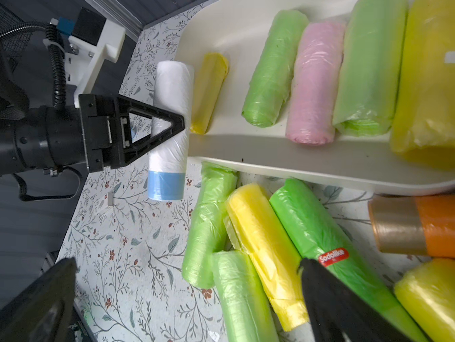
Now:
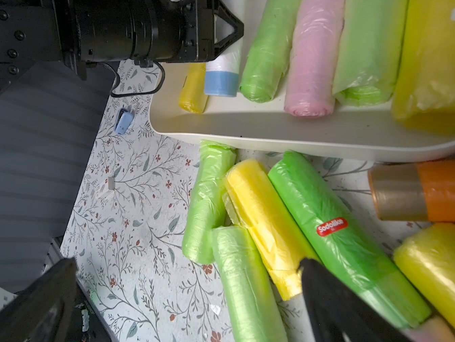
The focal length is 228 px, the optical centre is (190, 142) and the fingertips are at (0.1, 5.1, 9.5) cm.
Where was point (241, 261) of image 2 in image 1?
[241, 287]
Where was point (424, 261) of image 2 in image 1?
[425, 297]
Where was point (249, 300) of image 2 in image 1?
[249, 329]
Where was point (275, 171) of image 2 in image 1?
[277, 197]
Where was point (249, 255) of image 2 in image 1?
[250, 281]
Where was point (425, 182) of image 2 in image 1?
[424, 217]
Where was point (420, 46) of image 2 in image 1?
[416, 85]
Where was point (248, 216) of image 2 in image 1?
[249, 241]
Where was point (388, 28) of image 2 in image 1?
[385, 65]
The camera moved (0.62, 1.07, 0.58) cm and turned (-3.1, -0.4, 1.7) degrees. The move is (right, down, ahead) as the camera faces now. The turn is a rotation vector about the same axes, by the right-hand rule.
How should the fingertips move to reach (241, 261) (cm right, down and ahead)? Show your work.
Match in image 1: (241, 287)
Lens distortion: small
Corrected for the turn = (241, 287) rotated by (3.1, 0.4, -1.7) degrees = (245, 269)
Shift in y = 269 - 261 = 8 px, too small to triangulate
Estimated depth: about 23.8 cm
Right of the camera: about 5.3 cm
Down from the camera: about 11.6 cm
Offset = (right, down, depth) - fingertips = (5.3, 11.6, 23.8) - (0.1, 5.1, 9.5) = (5.2, 6.5, 14.3) cm
Would closing now pinch that exact spot? no
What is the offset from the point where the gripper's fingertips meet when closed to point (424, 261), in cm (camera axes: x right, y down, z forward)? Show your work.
Match in image 1: (425, 297)
Lens distortion: small, but non-square pixels can throw off triangulation
Estimated depth: about 15.8 cm
Right of the camera: about 16.3 cm
Down from the camera: about 7.7 cm
Offset = (right, down, depth) - fingertips = (16.3, 7.7, 15.8) - (0.1, 5.1, 9.5) = (16.2, 2.6, 6.3) cm
Would closing now pinch that exact spot? no
